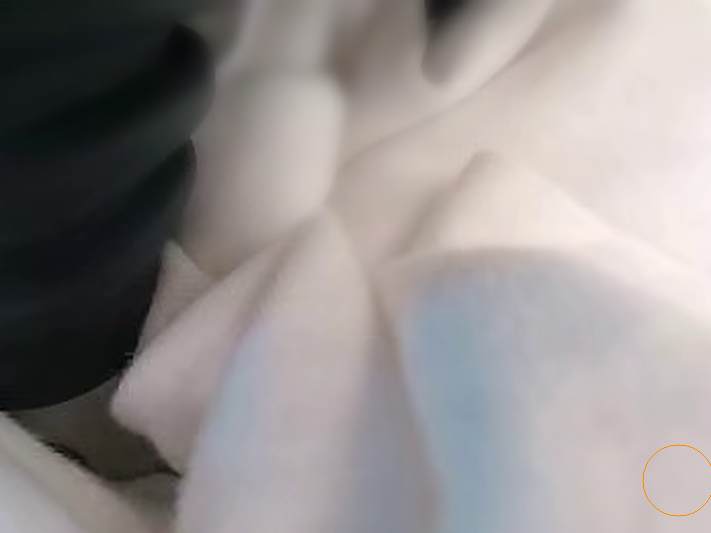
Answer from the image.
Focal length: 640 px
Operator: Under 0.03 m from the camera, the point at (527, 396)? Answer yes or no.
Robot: No.
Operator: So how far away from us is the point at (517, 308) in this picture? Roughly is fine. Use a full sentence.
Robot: The camera sees the point at (517, 308) at a depth of 0.09 m.
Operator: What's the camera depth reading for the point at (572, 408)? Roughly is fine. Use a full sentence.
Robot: In this image, the depth of the point at (572, 408) is roughly 0.08 m.
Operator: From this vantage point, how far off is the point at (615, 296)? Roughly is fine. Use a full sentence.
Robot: The distance from the camera to the point at (615, 296) comes out to 0.09 m.
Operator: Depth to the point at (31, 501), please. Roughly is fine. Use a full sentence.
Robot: The picture puts the point at (31, 501) at a depth of 0.08 m.
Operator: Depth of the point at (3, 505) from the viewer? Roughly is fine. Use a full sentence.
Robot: The picture puts the point at (3, 505) at a depth of 0.08 m.
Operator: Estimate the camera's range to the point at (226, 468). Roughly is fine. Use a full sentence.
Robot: The picture puts the point at (226, 468) at a depth of 0.08 m.
